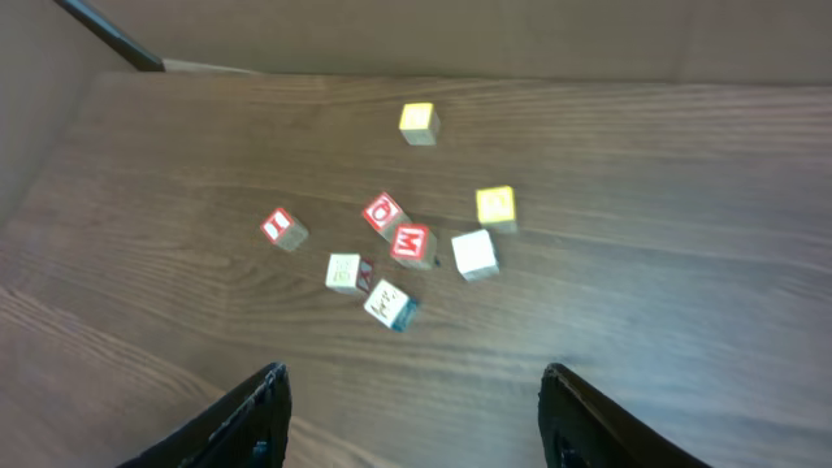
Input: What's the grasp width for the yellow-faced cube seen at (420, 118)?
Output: ~40 mm
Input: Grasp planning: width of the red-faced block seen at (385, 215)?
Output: ~29 mm
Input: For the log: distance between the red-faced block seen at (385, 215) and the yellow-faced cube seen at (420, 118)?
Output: ~104 mm
